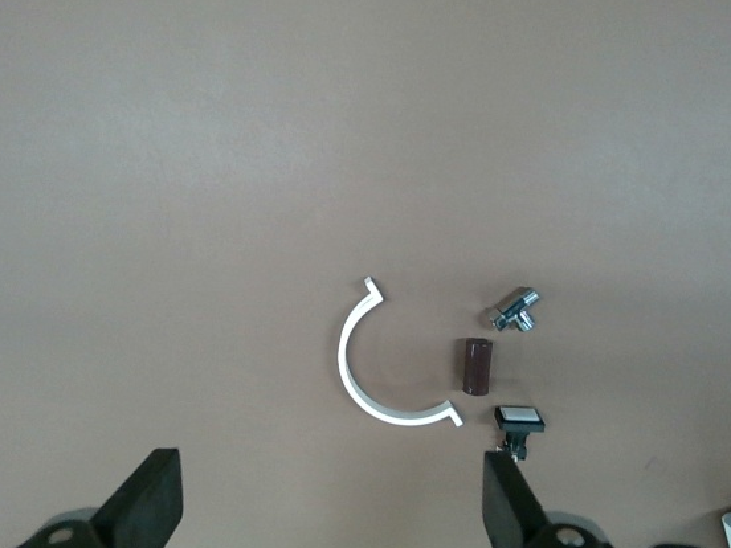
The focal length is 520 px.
Along the camera's viewing axis, the surface at x=654, y=215 is 573 millimeters out.
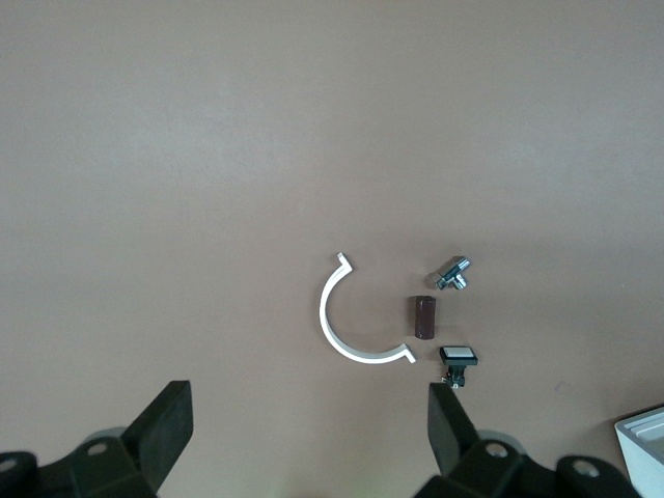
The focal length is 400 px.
Along the camera's viewing axis, the surface at x=443, y=136 is 575 millimeters out.
